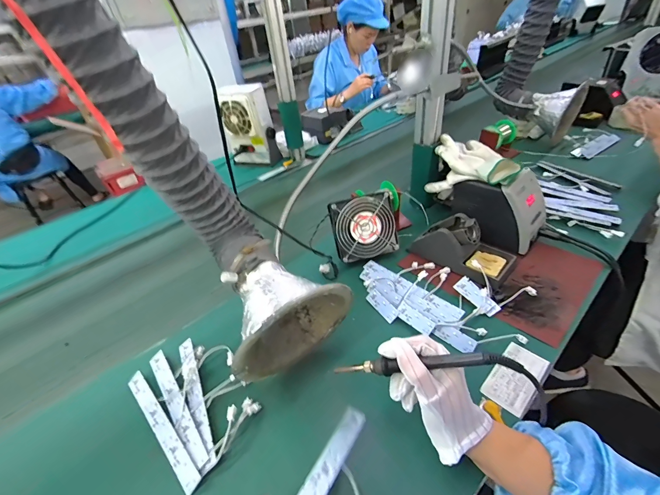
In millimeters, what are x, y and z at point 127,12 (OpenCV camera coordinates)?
(-854, -993, 1303)

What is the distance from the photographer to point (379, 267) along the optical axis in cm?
59.1

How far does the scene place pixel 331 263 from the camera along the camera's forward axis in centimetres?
59.0

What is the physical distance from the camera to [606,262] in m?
0.545

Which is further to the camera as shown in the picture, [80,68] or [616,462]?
[616,462]

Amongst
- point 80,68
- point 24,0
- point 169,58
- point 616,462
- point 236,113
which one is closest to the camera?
point 24,0

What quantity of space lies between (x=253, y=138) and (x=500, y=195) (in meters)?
0.754

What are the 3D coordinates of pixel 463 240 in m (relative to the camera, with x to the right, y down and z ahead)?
(0.235, -0.013, 0.541)

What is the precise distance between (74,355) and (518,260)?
2.694 ft

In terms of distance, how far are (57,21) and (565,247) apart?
76.1 centimetres

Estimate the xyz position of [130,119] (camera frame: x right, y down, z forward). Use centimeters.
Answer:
(-20.2, -13.0, 31.2)

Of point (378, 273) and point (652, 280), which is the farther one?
point (652, 280)

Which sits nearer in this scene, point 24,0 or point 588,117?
point 24,0

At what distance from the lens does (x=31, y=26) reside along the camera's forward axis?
23.7cm

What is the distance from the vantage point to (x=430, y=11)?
53.5 cm

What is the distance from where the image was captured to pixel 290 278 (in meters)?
0.410

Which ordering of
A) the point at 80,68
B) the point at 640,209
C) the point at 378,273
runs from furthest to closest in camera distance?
the point at 640,209 > the point at 378,273 > the point at 80,68

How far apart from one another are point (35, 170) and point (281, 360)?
2591 mm

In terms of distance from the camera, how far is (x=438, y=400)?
305mm

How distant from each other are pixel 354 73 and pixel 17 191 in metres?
2.332

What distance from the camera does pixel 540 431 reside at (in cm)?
34.2

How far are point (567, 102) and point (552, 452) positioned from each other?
0.919m

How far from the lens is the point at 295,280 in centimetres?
40.5
